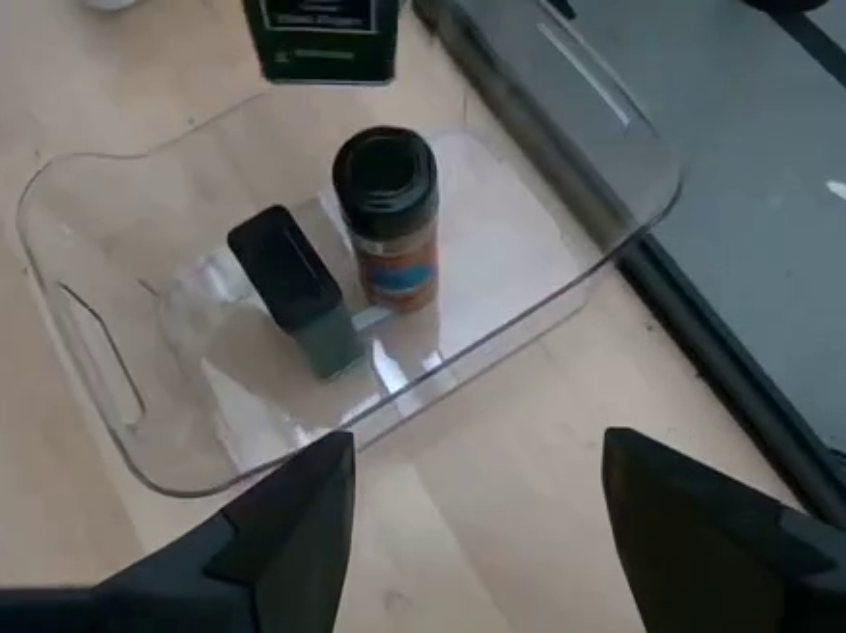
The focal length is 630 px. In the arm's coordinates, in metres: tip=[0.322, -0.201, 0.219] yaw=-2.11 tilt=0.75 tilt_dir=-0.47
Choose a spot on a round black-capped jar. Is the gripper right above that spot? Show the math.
Round black-capped jar: at (383, 213)
Where the gripper would land: (465, 552)
Error right in the image ≈ -0.031 m
Error up in the image ≈ 0.125 m
Image right, in the arm's axes = (cos(yaw), sin(yaw)) = (cos(-2.11), sin(-2.11)) = (-0.513, -0.858)
Image up, in the arm's axes = (-sin(yaw), cos(yaw)) = (0.858, -0.513)
Move = error right × image right + error up × image up = -0.031 × (-0.513, -0.858) + 0.125 × (0.858, -0.513) = (0.123, -0.038) m
Goal = tip + move = (0.322, -0.201) + (0.123, -0.038) = (0.445, -0.239) m
Length of the move = √(0.123² + (-0.038)²) = 0.129 m
Lined up (within 0.02 m)? 0.129 ≥ 0.02, so no
